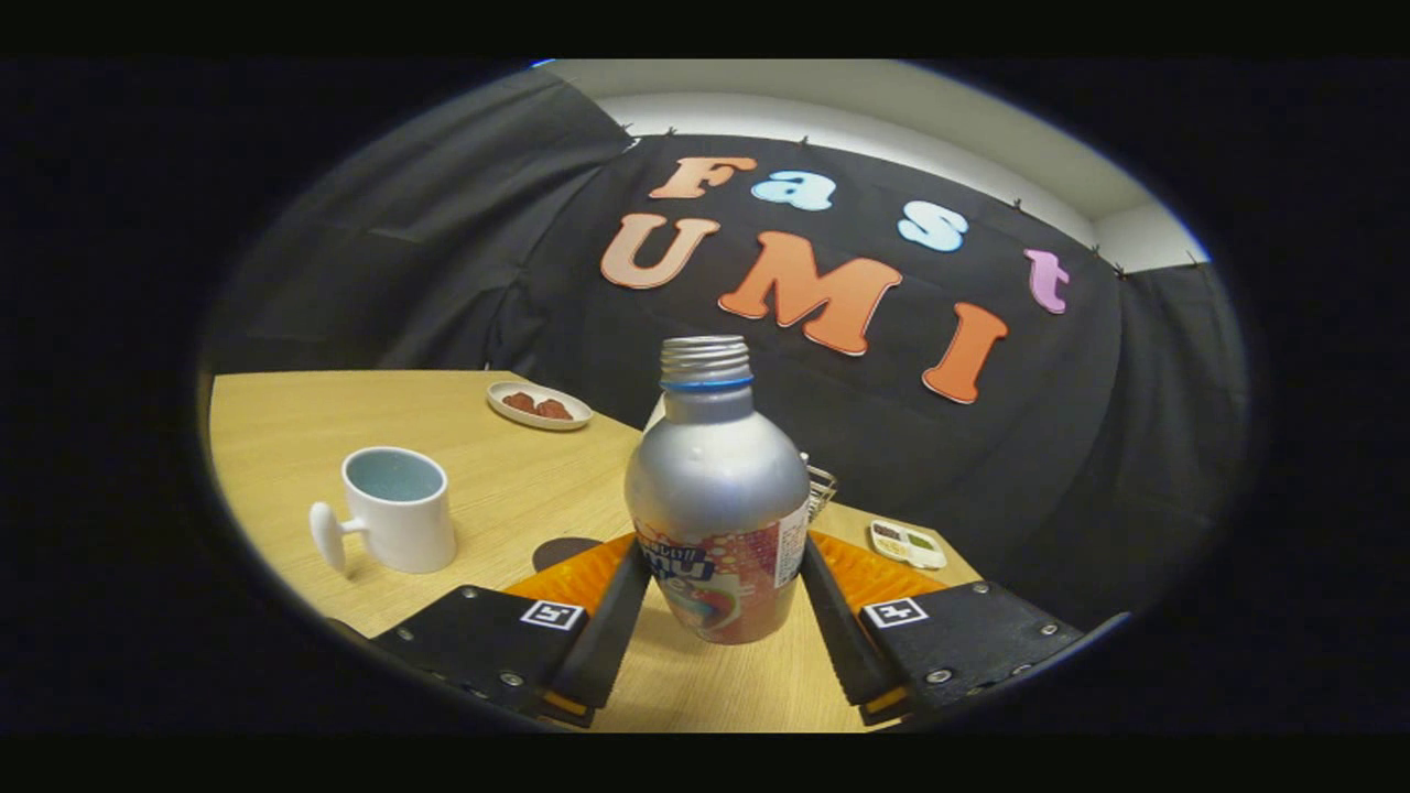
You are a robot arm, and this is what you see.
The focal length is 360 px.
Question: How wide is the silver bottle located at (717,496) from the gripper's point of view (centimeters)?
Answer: Around 6 cm.

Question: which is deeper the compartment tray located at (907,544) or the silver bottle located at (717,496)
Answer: The compartment tray.

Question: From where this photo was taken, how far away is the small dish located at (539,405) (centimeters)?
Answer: Around 64 cm.

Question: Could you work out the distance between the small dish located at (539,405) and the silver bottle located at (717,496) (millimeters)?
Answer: Around 634 mm.

